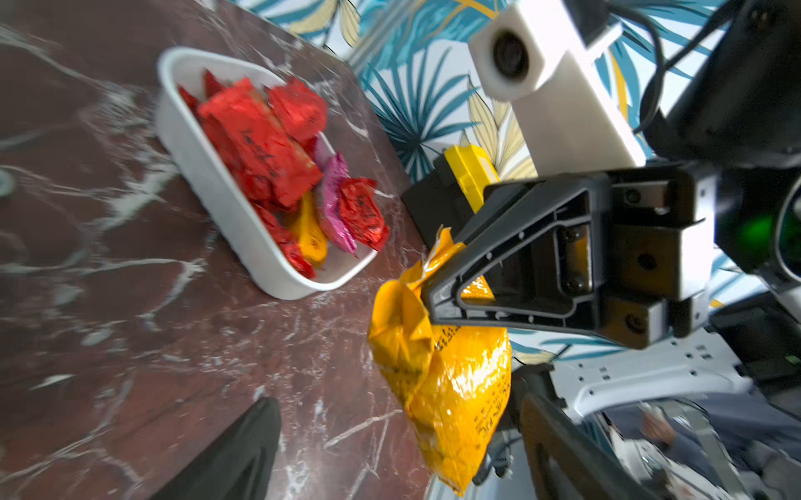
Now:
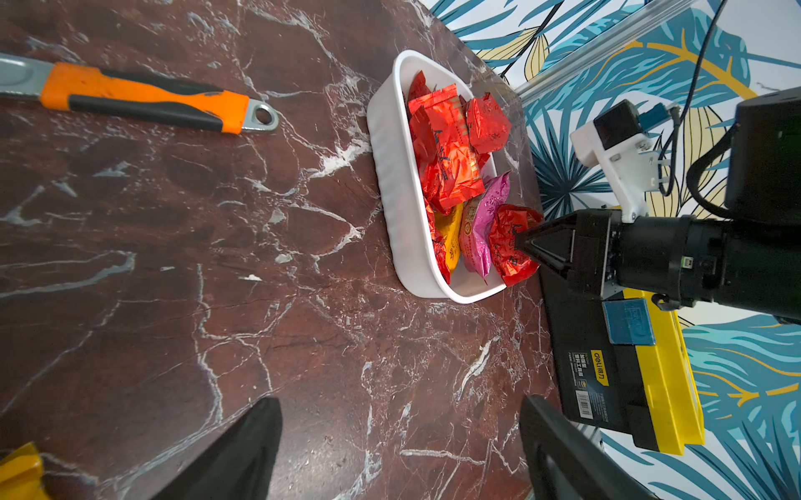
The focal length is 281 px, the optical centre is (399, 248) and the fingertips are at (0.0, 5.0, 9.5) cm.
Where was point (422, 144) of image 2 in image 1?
[226, 152]
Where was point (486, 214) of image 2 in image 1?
[333, 195]
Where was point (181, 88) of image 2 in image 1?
out of view
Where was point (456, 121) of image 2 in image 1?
[263, 115]
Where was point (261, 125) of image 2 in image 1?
out of view
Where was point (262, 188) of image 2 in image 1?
[24, 269]
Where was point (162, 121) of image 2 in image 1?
out of view
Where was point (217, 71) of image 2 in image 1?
out of view
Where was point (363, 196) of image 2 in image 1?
[189, 225]
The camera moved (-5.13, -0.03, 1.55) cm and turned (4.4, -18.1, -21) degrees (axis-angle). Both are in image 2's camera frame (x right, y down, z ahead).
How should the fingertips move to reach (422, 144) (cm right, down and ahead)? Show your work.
Same point in image 1: (226, 152)
Lens distortion: small
With the camera's turn undone = (226, 152) rotated by (-4.4, 18.1, 21) degrees = (367, 151)
Disparity in x = 367 - 422 = -55 px
Pixels from centre = 367 - 399 = -32 px
Depth = (focal length * move right - pixels from centre * move ahead) / disparity = (281 * (-5.13) - (-32) * 1.55) / (-55) = (-1441.53 - (-49.6)) / (-55) = -1391.93 / (-55) = 25.3 cm
Right of the camera ≈ 2.1 cm
Down from the camera ≈ -8.8 cm
Offset = (right, down, depth) - fingertips = (2.1, -8.8, 25.3) - (0.0, 5.0, 9.5) = (2.1, -13.8, 15.8) cm
Between the fingers? no
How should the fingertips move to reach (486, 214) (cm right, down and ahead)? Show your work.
Same point in image 1: (333, 195)
Lens distortion: small
With the camera's turn undone = (333, 195) rotated by (-4.4, 18.1, 21) degrees = (440, 214)
Disparity in x = 440 - 486 = -46 px
Pixels from centre = 440 - 399 = 41 px
Depth = (focal length * move right - pixels from centre * move ahead) / disparity = (281 * (-5.13) - 41 * 1.55) / (-46) = (-1441.53 - 63.55) / (-46) = -1505.08 / (-46) = 32.7 cm
Right of the camera ≈ 10.1 cm
Down from the camera ≈ -3.7 cm
Offset = (right, down, depth) - fingertips = (10.1, -3.7, 32.7) - (0.0, 5.0, 9.5) = (10.1, -8.7, 23.2) cm
Between the fingers? no
